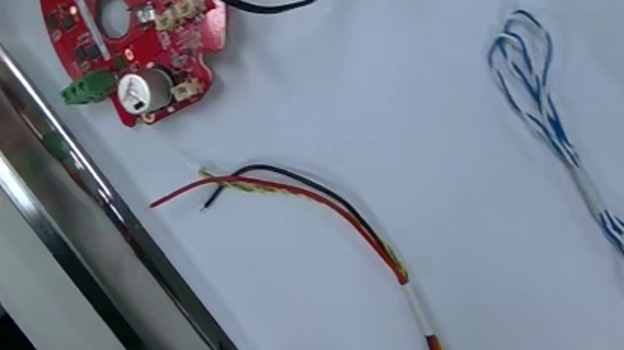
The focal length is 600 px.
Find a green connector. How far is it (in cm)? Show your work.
Pixel: (95, 86)
Endpoints: (66, 102), (114, 78)
Size in the image = √((114 − 66)² + (102 − 78)²) = 54 px
Physical size ≈ 2.1 cm
Depth = focal length × physical size / size in the image = 600 × 2.1 / 54 = 23.3 cm
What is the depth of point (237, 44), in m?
0.234
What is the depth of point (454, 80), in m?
0.216
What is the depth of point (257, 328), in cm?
26.0
